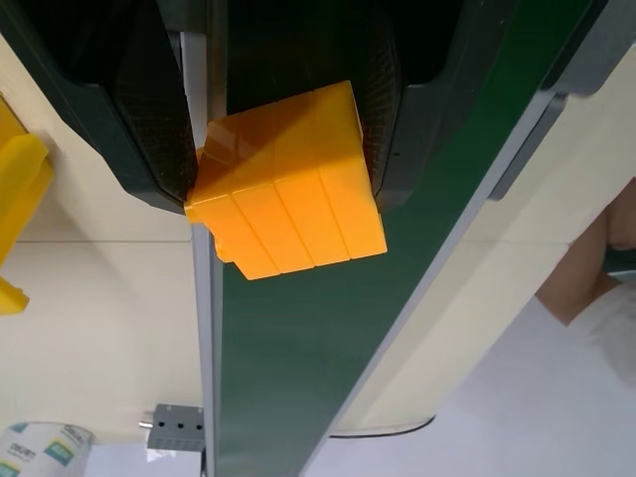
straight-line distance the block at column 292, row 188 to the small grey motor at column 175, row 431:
16 inches
